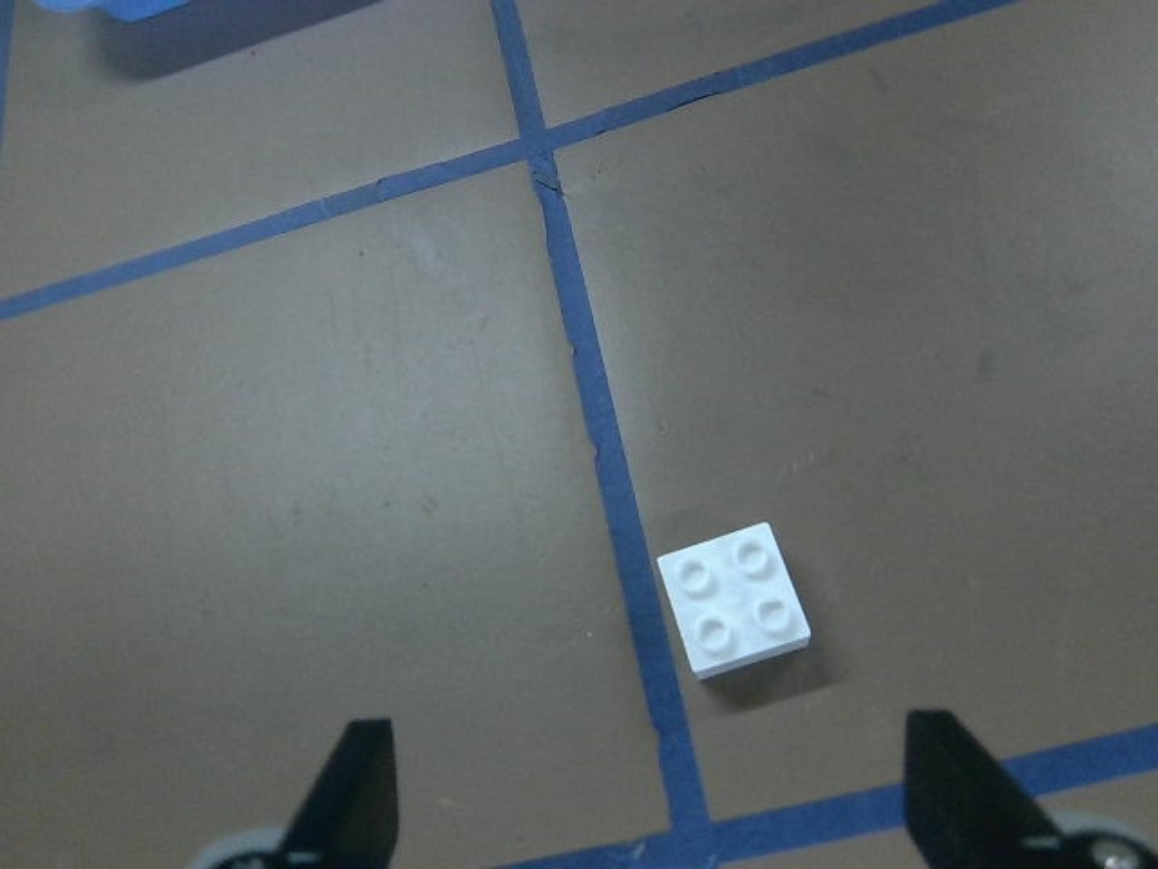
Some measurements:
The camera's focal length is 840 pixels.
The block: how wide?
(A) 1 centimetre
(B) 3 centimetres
(B)
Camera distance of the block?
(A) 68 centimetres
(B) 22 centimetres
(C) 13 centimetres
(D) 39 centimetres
(B)
